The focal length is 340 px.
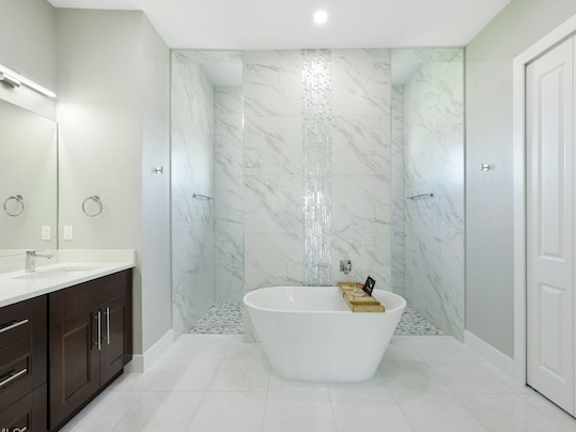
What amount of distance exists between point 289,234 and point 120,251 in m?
1.52

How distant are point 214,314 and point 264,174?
200cm

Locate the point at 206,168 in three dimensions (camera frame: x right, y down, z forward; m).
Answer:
(-1.08, -0.63, 4.47)

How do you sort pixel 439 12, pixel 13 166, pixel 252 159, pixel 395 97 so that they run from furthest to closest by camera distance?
pixel 395 97
pixel 252 159
pixel 439 12
pixel 13 166

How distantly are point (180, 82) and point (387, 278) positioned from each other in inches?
115

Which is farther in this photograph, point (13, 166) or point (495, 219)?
point (495, 219)

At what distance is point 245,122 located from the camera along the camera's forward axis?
11.1ft

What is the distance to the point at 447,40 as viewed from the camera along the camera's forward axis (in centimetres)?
316

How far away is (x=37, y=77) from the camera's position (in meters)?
2.48

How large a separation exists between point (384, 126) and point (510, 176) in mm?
1221

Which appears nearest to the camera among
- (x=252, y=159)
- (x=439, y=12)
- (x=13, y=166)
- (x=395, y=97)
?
(x=13, y=166)

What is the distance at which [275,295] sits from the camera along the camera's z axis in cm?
308

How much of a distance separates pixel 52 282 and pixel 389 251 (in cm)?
275

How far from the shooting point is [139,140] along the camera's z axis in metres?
2.64

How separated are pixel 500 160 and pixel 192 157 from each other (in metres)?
3.07

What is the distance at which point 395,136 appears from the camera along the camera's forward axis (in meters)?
4.69

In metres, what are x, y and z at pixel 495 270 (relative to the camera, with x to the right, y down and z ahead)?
(1.71, 0.45, 2.77)

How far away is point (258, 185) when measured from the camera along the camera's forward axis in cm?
337

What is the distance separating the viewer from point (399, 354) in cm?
297

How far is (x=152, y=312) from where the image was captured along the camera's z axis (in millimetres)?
2835

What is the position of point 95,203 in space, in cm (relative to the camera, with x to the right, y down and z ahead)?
(-151, -9, 264)

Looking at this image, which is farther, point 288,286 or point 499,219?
point 288,286
